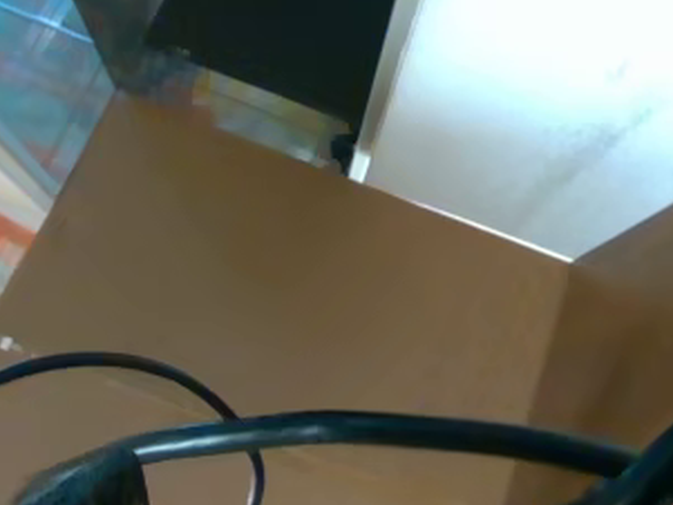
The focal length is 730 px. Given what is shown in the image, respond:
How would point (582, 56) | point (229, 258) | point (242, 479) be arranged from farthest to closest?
1. point (229, 258)
2. point (242, 479)
3. point (582, 56)

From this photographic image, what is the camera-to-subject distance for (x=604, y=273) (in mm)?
968

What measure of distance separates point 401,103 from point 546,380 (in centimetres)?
47.3

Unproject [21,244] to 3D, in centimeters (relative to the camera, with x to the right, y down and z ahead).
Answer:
(-110.3, -3.0, 270.3)

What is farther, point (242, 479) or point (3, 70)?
point (3, 70)

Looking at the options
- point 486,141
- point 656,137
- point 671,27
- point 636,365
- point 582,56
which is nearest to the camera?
point 671,27

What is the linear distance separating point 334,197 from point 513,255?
11.79 inches

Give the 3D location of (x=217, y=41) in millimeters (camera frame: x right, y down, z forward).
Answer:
(-188, -343, 1197)

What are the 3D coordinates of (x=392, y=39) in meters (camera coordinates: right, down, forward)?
(0.062, -0.230, 0.776)

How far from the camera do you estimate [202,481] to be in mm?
1007

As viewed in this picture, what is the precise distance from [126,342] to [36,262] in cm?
18.1

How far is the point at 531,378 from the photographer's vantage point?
1088 millimetres

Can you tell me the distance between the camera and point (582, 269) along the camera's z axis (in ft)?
3.522

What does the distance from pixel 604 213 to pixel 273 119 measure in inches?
23.23

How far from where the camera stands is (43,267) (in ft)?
3.590

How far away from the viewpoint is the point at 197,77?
1.279m

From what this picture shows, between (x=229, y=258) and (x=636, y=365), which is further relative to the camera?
(x=229, y=258)

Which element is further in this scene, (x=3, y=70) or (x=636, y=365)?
(x=3, y=70)

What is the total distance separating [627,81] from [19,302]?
862 mm

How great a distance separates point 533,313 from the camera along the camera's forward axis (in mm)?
1117

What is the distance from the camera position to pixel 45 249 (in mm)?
1116

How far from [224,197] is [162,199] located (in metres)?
0.092

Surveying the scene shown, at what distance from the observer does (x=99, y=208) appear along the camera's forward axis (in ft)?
3.714
